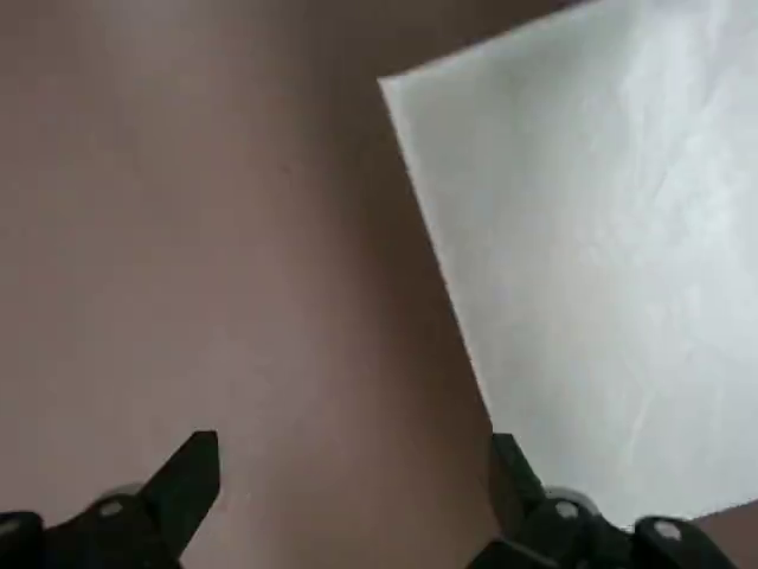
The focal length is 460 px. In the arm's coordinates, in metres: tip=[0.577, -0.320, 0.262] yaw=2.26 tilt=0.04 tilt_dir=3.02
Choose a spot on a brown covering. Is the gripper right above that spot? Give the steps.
Brown covering: at (190, 237)
Going straight down, the gripper lands at: (367, 319)
Error right in the picture ≈ -0.158 m
Error up in the picture ≈ 0.074 m
Picture right, in the arm's axes = (cos(yaw), sin(yaw)) = (cos(2.26), sin(2.26)) = (-0.636, 0.772)
Picture up, in the arm's axes = (-sin(yaw), cos(yaw)) = (-0.772, -0.636)
Move = error right * picture right + error up * picture up = -0.158 * (-0.636, 0.772) + 0.074 * (-0.772, -0.636) = (0.043, -0.169) m
Target = tip + move = (0.577, -0.320) + (0.043, -0.169) = (0.620, -0.489) m
Distance to move = sqrt(0.043^2 + (-0.169)^2) = 0.174 m
Lined up (within 0.02 m)? 0.174 >= 0.02, so no
